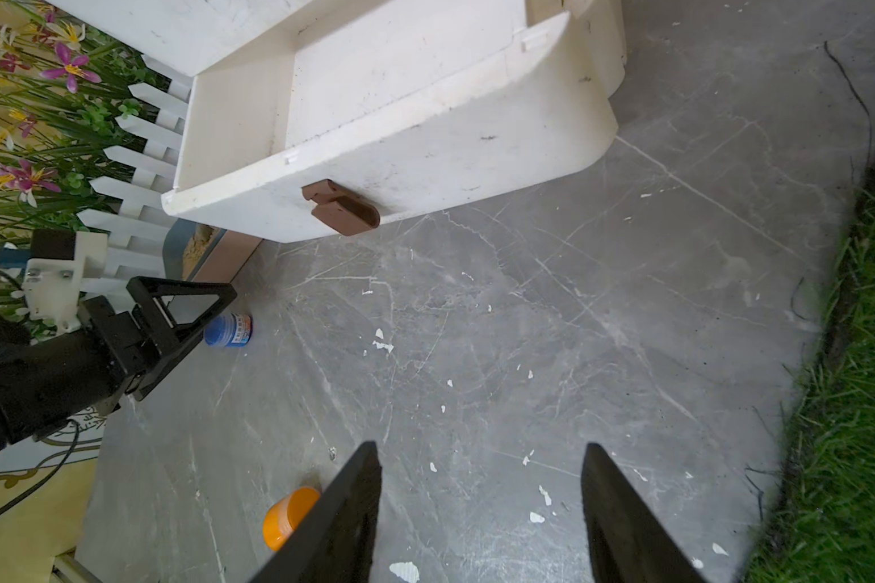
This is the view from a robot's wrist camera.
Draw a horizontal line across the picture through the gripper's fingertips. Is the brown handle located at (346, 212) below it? No.
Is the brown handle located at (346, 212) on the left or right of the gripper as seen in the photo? Easy: left.
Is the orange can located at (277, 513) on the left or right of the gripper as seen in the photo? Easy: left.
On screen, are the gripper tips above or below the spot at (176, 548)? In the image, the gripper tips are above the spot at (176, 548).
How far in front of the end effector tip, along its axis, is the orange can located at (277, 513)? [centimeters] 11 centimeters from the fingertips.
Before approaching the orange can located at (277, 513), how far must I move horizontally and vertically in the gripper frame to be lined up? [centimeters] You'd move 15 centimeters left and 21 centimeters down.
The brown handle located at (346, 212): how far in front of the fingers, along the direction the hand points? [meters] 0.12 meters from the fingertips.
